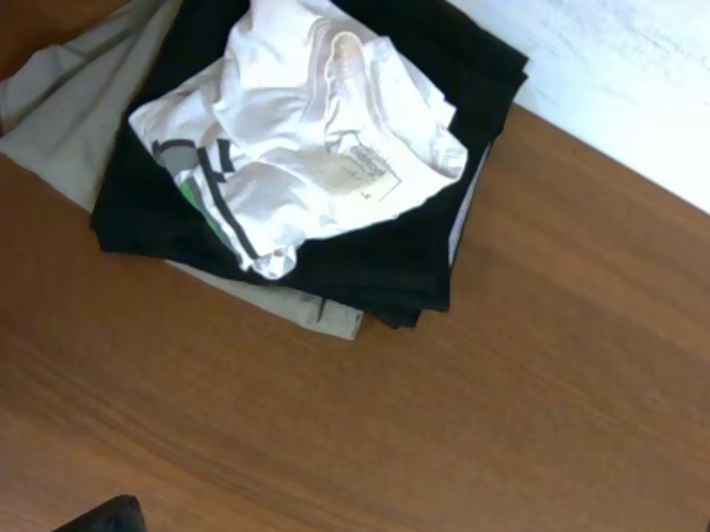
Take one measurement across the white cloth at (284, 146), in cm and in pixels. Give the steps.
Real size: about 17.7 cm
Endpoints: (204, 211), (400, 54)
Size in the image = sqrt((400 - 204)^2 + (211 - 54)^2) = 251 px
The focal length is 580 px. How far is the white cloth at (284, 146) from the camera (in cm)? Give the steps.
Depth = focal length * real size / size in the image = 580 * 17.7 / 251 = 40.9 cm
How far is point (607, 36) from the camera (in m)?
0.45
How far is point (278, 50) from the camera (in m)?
0.41
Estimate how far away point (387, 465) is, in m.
0.44
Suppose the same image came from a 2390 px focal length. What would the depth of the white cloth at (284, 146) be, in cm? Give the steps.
Depth = focal length * real size / size in the image = 2390 * 17.7 / 251 = 168.5 cm
